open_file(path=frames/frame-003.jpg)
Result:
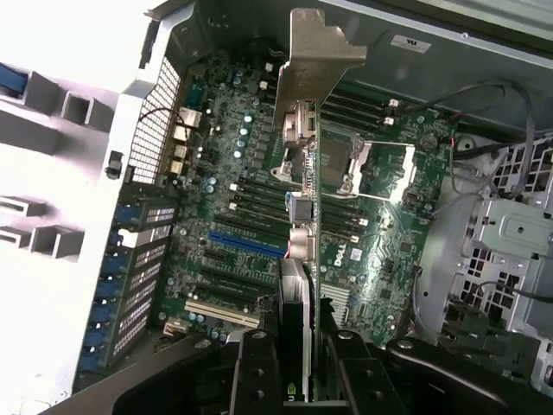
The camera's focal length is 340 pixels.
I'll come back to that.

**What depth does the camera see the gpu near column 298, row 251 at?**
14.9 cm

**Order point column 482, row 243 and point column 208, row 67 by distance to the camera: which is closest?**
point column 482, row 243

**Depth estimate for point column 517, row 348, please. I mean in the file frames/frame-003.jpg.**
32.2 cm

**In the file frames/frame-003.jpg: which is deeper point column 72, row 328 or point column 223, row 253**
point column 223, row 253

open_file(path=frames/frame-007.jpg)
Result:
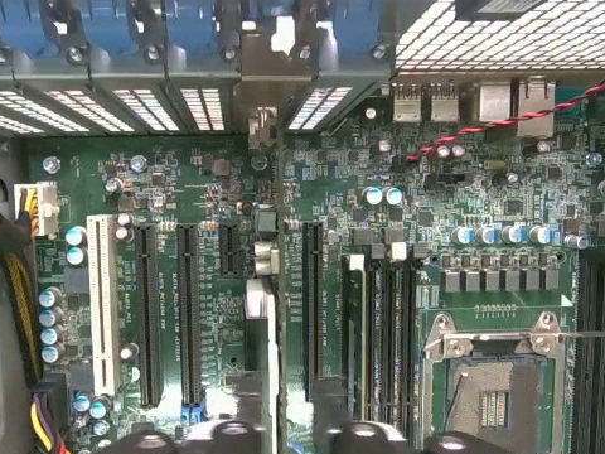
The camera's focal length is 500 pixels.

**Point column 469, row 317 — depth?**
26.0 cm

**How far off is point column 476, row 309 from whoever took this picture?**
26.0 cm

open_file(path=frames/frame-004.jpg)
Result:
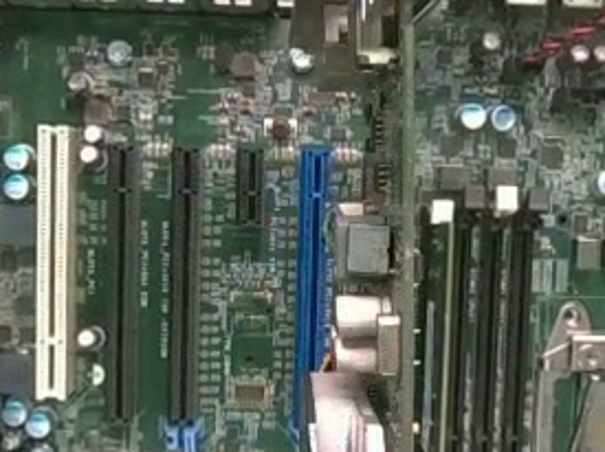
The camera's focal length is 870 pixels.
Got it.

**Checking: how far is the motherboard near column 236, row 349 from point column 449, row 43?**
12.2 cm

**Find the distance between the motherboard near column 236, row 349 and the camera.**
28.3 cm

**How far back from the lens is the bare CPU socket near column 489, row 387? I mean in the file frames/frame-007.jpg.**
26.2 cm

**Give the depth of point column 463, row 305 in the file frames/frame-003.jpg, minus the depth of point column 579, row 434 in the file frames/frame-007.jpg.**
7.4 cm

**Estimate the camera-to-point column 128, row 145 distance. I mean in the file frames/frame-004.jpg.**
27.4 cm

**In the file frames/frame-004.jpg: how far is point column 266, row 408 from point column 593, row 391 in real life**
10.9 cm

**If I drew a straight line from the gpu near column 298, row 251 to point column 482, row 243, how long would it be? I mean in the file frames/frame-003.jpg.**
24.9 cm

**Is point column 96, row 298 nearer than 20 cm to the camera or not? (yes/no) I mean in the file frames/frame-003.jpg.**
no

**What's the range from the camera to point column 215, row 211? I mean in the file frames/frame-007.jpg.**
24.2 cm

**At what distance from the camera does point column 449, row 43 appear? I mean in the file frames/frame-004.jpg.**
28.3 cm

